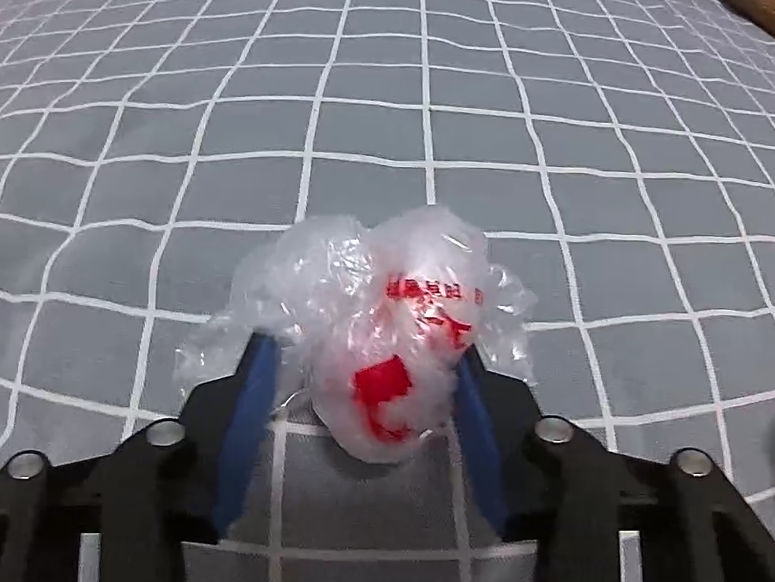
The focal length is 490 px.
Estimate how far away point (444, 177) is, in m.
0.193
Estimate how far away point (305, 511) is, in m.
0.114
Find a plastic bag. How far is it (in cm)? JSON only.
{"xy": [372, 316], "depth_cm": 10.1}
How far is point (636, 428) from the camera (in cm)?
12.7
